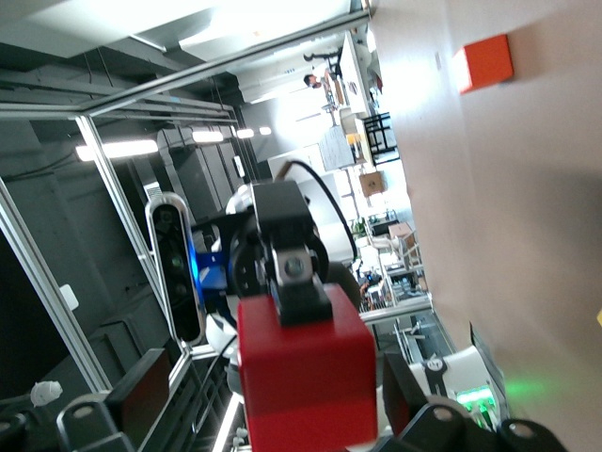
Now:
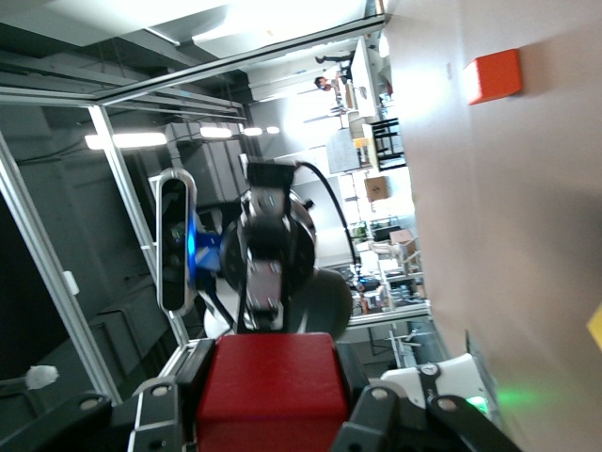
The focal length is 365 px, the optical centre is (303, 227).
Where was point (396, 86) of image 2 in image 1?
[385, 79]
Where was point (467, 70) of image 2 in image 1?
[455, 59]
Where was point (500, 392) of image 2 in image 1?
[508, 384]
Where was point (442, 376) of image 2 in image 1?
[448, 370]
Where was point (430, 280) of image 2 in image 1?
[430, 272]
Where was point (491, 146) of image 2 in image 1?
[485, 135]
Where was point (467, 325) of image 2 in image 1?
[470, 317]
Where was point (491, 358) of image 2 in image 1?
[496, 350]
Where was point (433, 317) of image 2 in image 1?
[435, 310]
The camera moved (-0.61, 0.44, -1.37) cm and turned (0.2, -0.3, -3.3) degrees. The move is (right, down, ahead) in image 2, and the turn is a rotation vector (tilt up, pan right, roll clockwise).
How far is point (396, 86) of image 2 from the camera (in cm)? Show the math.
Same point in image 1: (385, 79)
Lens distortion: small
Without the rotation = (385, 79) rotated by (-0.2, 0.3, 3.3) degrees = (395, 85)
Shift in x = 395 − 396 = -1 px, too small to triangulate
Depth ≈ 132.8 cm
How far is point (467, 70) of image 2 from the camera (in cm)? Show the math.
Same point in image 1: (455, 59)
Lens distortion: small
Without the rotation = (455, 59) rotated by (-0.2, 0.3, 3.3) degrees = (466, 69)
Shift in x = 466 − 467 = -1 px, too small to triangulate
Depth ≈ 48.2 cm
